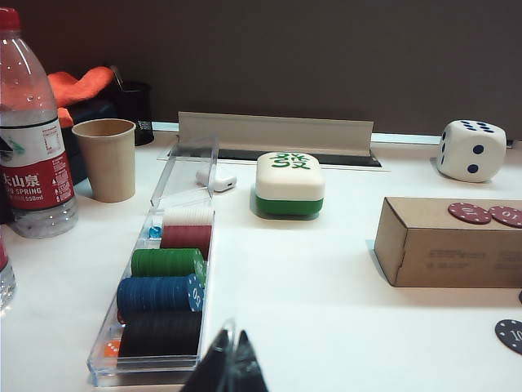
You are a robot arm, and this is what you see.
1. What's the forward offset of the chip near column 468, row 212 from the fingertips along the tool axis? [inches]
roughly 9.6 inches
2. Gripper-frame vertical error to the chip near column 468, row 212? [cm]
down: 10.9 centimeters
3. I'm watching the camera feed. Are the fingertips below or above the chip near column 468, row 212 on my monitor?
below
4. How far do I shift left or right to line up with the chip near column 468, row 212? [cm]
right: 20.1 centimeters
